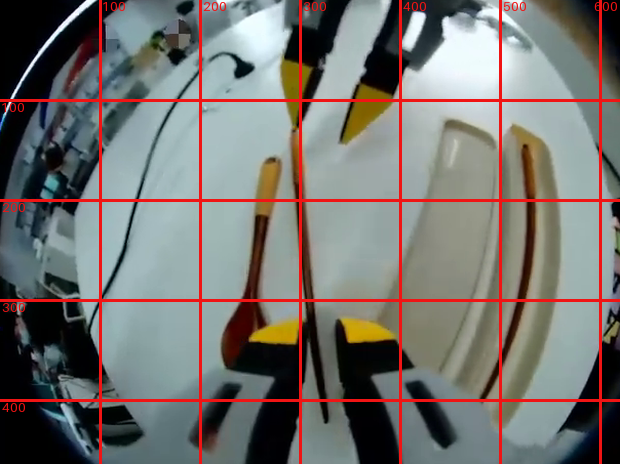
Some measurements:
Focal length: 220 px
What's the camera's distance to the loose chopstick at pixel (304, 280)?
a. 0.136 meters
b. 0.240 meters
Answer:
a. 0.136 meters
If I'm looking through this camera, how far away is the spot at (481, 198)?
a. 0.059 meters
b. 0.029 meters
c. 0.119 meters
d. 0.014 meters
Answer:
c. 0.119 meters
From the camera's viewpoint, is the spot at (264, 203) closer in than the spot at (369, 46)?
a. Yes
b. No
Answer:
a. Yes
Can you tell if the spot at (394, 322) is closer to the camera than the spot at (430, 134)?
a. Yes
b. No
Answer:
a. Yes
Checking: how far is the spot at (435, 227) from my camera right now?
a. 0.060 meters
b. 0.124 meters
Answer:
b. 0.124 meters
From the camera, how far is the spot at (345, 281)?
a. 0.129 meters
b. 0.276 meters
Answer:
a. 0.129 meters
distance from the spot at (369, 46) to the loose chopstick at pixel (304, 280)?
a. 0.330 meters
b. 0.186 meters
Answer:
a. 0.330 meters
